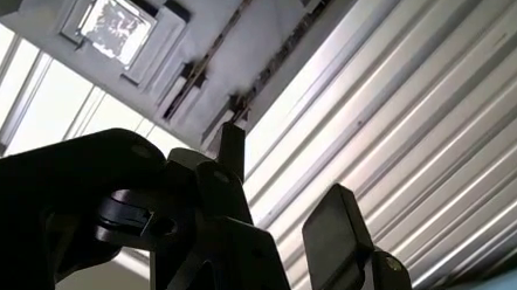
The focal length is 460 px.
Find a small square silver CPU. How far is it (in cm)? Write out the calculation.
Position in the image: (116, 26)
Edges: (89, 9), (141, 44)
Apparent span = sqrt((141 - 89)^2 + (44 - 9)^2) = 63 px
Physical span ≈ 3.6 cm
Distance from the camera = focal length * physical span / apparent span = 460 * 3.6 / 63 = 26.3 cm
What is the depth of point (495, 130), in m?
0.325
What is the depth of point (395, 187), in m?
0.351
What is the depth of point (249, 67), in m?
0.300
